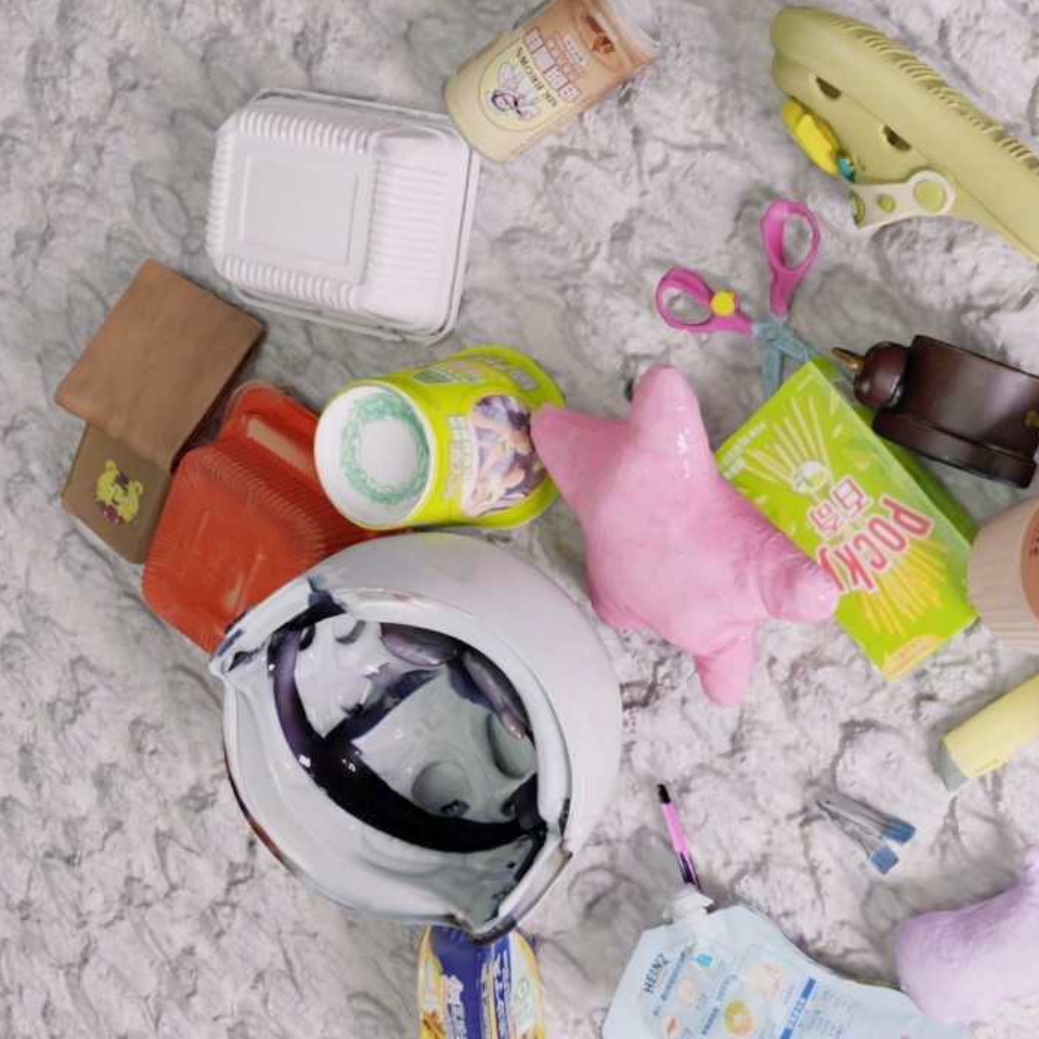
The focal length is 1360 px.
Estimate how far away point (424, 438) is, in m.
0.71
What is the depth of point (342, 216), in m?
0.79
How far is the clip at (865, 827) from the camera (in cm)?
74.8
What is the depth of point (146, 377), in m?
0.88
